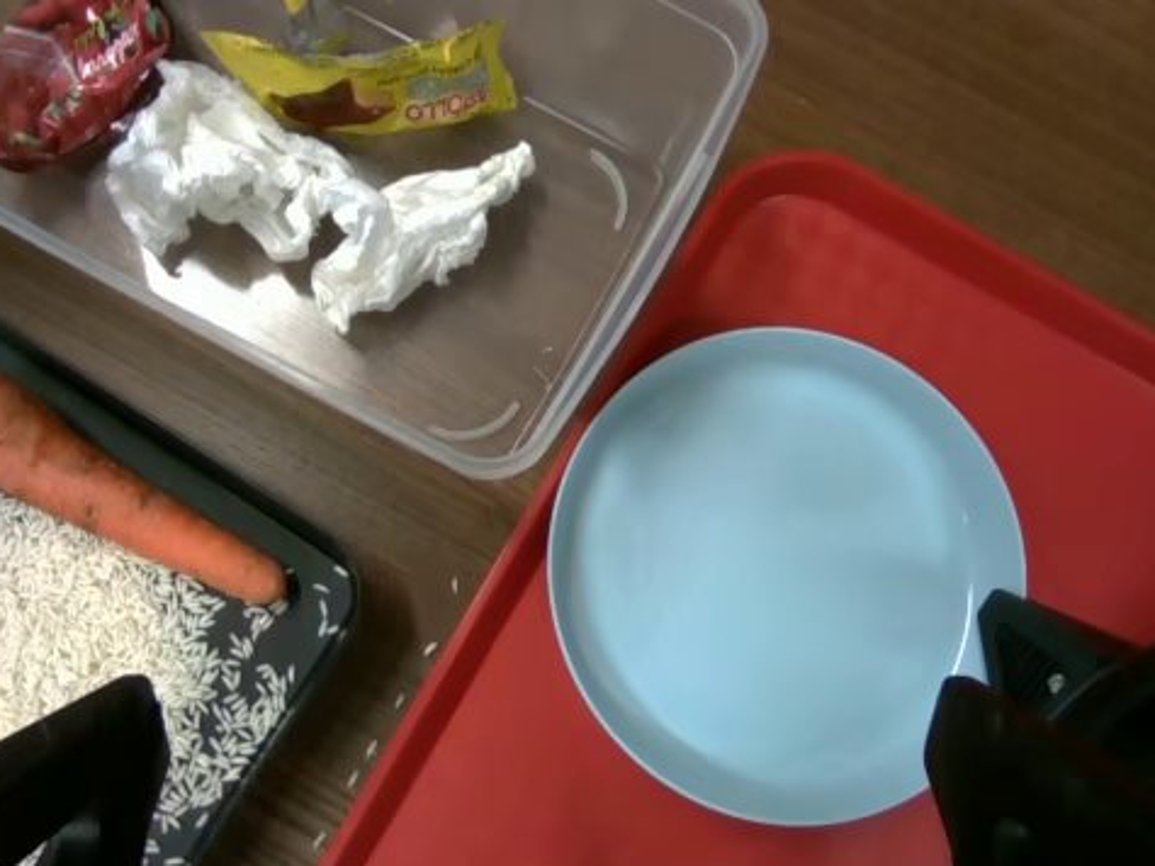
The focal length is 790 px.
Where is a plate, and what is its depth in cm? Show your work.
Pixel: (786, 533)
Edges: (666, 783), (885, 356)
Size in the image = sqrt((885 - 666)^2 + (783 - 356)^2) = 480 px
Physical size ≈ 18.8 cm
Distance = focal length * physical size / size in the image = 790 * 18.8 / 480 = 30.9 cm
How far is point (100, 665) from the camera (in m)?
0.29
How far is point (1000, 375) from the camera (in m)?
0.34
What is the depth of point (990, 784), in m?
0.08
